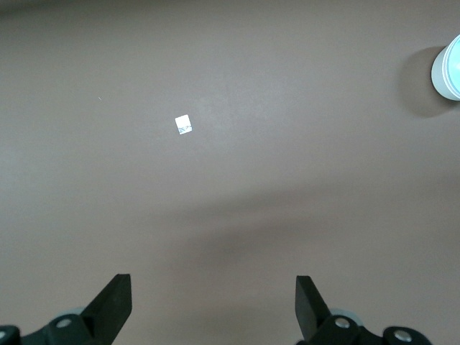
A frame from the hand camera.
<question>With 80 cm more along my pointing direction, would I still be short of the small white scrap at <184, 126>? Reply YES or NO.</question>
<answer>NO</answer>
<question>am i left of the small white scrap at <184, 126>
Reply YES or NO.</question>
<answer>NO</answer>
